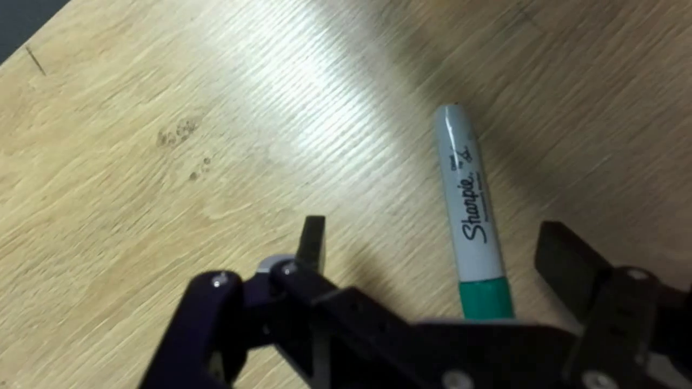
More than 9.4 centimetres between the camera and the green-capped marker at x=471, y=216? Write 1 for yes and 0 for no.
1

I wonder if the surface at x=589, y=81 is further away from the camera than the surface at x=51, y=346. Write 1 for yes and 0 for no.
0

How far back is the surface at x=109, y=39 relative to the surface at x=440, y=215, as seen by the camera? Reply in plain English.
About 4.3 centimetres.

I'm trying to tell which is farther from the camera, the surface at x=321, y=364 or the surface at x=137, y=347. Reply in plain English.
That's the surface at x=137, y=347.

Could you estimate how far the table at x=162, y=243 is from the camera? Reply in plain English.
23.3 centimetres, roughly.

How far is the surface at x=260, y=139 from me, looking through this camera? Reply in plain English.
About 22.8 centimetres from the camera.

